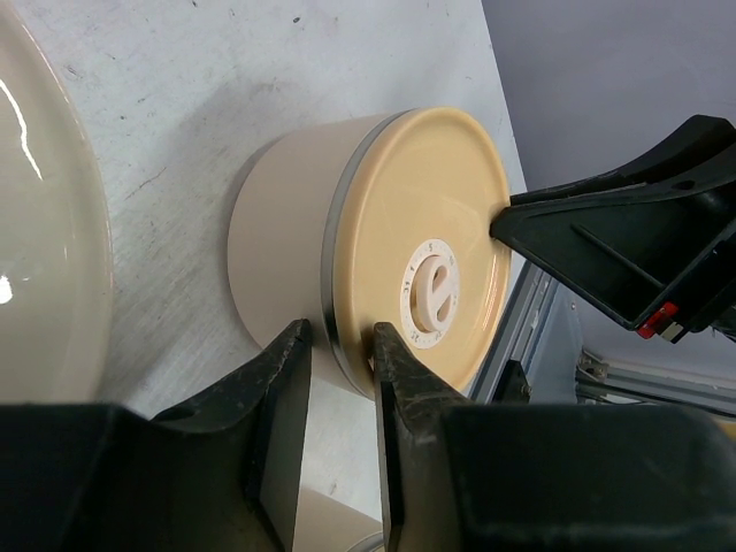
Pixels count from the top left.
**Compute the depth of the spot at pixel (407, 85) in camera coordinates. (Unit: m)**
I'd estimate 0.269 m.

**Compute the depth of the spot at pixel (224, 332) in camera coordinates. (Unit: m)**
I'd estimate 0.184 m.

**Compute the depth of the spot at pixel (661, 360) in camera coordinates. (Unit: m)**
I'd estimate 0.633 m.

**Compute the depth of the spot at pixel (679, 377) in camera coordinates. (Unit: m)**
I'd estimate 0.622 m.

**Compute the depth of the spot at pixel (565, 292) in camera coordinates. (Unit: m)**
I'd estimate 0.574 m.

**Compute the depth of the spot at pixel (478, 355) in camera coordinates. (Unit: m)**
I'd estimate 0.206 m.

